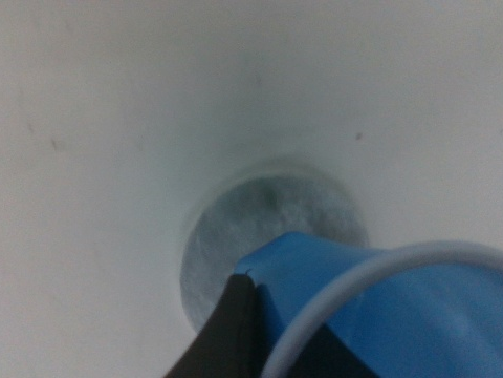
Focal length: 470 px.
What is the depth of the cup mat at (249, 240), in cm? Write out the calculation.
Actual size ~ 7.7 cm
Edge pixels: (179, 278), (340, 193)
Size in pixels = sqrt((340 - 179)**2 + (278 - 193)**2) = 182 px
Depth = focal length * actual size / size in pixels = 470 * 7.7 / 182 = 19.9 cm
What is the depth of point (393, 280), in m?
0.184
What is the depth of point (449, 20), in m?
0.212
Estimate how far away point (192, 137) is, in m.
0.196
